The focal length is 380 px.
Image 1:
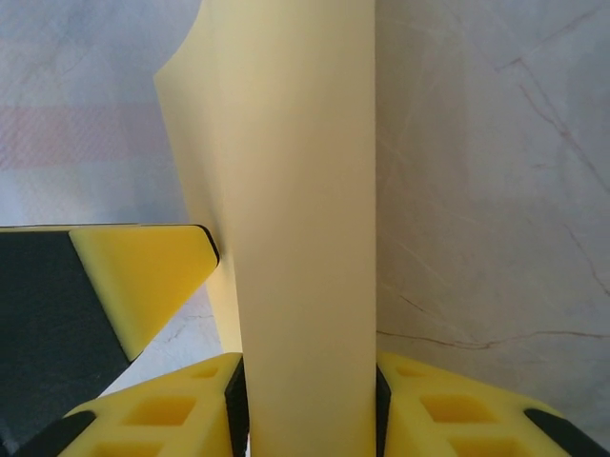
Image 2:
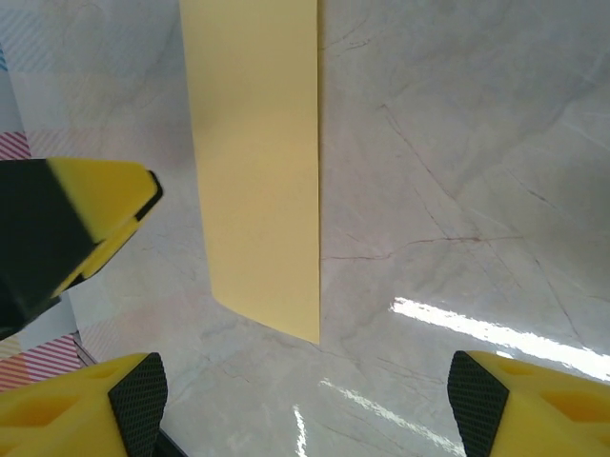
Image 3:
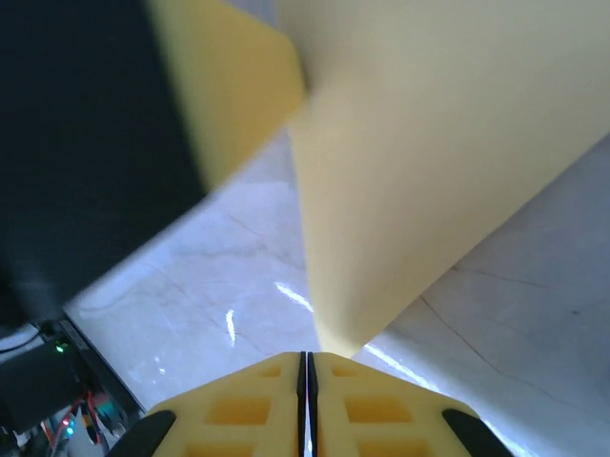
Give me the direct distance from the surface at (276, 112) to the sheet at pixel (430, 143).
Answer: 0.032 m
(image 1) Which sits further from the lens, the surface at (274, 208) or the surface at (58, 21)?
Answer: the surface at (58, 21)
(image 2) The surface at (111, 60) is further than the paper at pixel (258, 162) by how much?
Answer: 0.090 m
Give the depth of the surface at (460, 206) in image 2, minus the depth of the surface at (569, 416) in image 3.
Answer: 0.052 m
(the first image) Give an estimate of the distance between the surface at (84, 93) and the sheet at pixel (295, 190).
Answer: 0.165 m
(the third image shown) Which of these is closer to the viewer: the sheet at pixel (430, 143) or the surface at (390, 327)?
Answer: the sheet at pixel (430, 143)
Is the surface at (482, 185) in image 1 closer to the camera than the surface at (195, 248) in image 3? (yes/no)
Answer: yes
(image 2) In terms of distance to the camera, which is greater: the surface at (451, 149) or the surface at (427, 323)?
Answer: the surface at (427, 323)
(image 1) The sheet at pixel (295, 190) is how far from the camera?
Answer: 0.061 m
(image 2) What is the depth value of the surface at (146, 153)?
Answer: 0.282 m
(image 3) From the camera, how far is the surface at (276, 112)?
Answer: 0.079 m
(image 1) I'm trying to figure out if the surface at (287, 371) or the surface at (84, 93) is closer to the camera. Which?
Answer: the surface at (287, 371)
